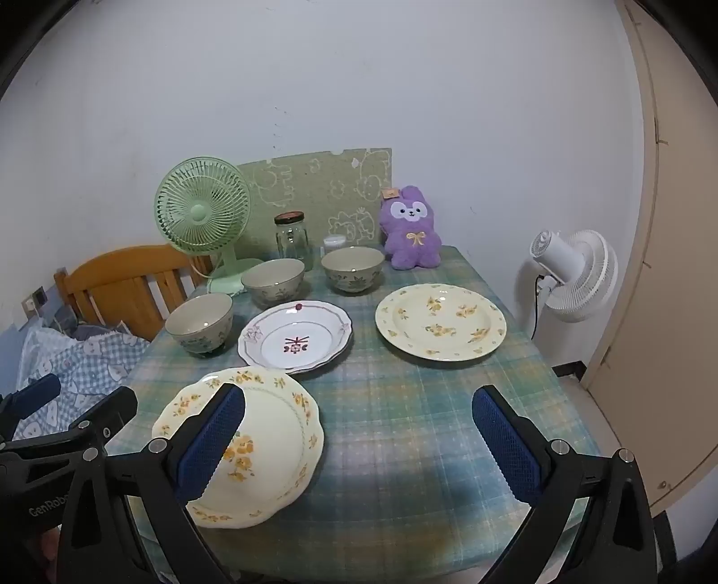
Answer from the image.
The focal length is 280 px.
- From this vantage point, how far off is the surface at column 503, row 238?
- Its depth is about 29.5 in.
- Can you tell how far the surface at column 185, row 453 is from the camera?
- It's 2.4 in away.
- What's the depth of the surface at column 434, row 303 in this frame?
- Roughly 18.8 in from the viewpoint.
- Quick one: depth of the surface at column 262, row 239?
- It's roughly 29.3 in from the lens.
- please estimate depth for the surface at column 174, row 408
- It's roughly 11.0 in from the lens.
